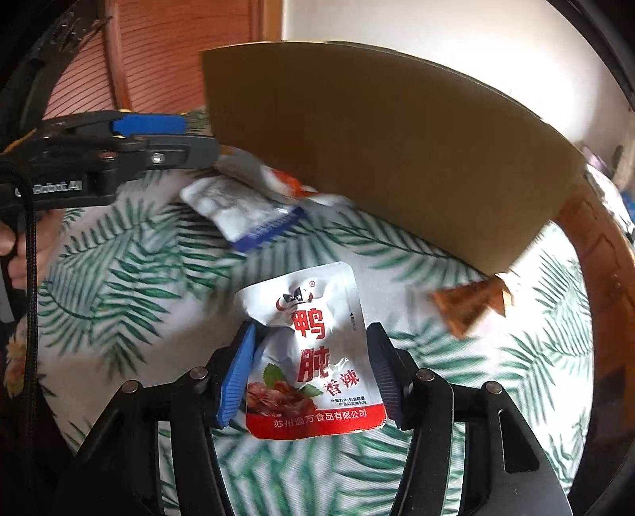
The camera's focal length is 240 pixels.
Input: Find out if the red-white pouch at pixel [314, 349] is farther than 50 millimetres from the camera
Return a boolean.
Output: true
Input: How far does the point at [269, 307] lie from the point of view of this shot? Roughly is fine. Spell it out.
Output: one hundred fourteen millimetres
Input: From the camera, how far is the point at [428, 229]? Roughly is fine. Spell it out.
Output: one hundred sixty-one millimetres
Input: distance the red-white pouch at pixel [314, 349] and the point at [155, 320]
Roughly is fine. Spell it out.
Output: ninety-six millimetres
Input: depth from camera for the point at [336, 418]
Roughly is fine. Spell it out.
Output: eighty-nine millimetres
